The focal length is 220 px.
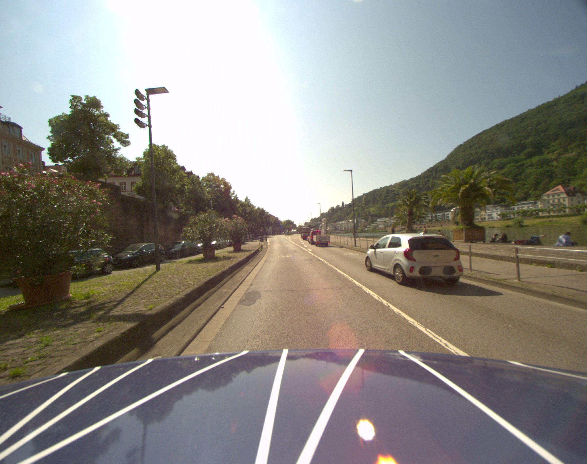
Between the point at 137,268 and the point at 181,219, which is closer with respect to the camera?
the point at 137,268

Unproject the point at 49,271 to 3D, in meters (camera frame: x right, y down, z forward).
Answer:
(-4.80, 0.78, 4.24)

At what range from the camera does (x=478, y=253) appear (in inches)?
453

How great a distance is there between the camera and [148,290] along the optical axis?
559cm

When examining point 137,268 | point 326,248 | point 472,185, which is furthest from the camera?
point 326,248

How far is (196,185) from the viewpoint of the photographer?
1584 inches

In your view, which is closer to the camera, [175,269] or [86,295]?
[86,295]

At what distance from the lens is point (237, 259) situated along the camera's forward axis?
1160 cm

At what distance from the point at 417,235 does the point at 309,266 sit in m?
19.2

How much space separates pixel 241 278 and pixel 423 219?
2839cm

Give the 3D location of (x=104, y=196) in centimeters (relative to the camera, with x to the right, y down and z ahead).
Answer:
(-429, -80, 496)

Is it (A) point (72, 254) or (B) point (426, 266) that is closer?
(A) point (72, 254)

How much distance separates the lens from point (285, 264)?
497 inches

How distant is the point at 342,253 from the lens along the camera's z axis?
18929 millimetres

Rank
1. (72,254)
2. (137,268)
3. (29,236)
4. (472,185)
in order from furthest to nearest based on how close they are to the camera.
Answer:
(472,185)
(137,268)
(72,254)
(29,236)

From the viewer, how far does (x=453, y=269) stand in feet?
19.1

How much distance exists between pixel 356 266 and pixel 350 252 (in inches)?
321

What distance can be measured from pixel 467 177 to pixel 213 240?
56.0 ft

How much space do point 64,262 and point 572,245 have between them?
2156cm

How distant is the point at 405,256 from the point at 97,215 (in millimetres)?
7480

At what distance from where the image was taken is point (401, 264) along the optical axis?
639cm

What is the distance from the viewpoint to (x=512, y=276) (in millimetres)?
7466

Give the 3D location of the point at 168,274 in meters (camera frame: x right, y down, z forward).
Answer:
(-4.78, 1.63, 8.39)
